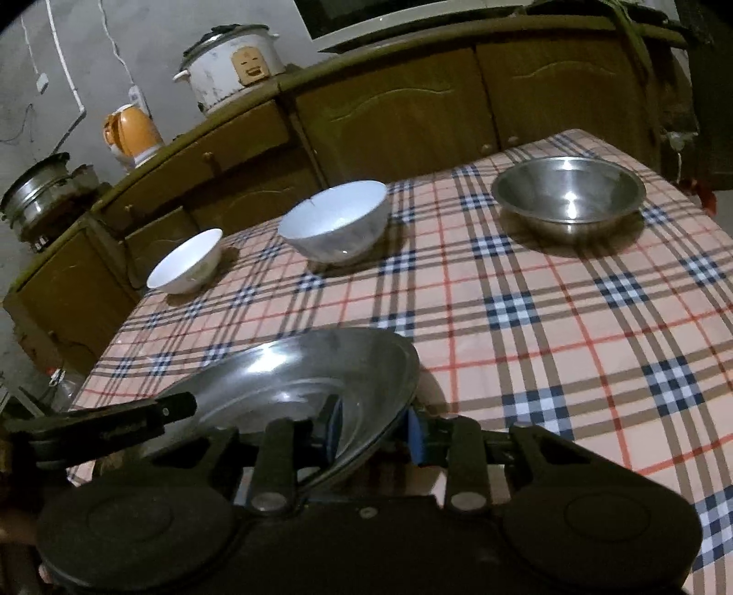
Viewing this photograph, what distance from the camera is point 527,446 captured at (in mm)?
72

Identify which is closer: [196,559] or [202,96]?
[196,559]

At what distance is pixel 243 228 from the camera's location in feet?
2.535

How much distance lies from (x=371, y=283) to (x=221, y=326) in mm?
182

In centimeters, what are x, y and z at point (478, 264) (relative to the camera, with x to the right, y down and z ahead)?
(10.1, -5.1, 30.0)

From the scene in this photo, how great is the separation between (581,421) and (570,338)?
64mm

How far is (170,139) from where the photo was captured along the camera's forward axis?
1052mm

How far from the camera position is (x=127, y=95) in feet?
2.963

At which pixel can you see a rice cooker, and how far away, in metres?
(233, 64), 0.612 metres

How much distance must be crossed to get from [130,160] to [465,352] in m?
1.057

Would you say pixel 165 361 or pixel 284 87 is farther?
pixel 284 87

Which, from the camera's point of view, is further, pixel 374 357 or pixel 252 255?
pixel 252 255

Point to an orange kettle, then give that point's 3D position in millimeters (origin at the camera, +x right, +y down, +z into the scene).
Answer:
(133, 135), at (-688, -543, 715)

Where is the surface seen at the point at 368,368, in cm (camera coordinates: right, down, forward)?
(0.0, 2.7, 18.8)

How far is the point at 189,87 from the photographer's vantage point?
0.906 metres

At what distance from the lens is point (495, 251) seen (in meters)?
0.305

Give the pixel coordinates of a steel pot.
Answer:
(41, 197)

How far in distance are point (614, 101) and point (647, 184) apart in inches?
12.39

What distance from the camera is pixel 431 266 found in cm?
31.9

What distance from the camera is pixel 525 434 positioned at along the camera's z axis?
3.11 inches
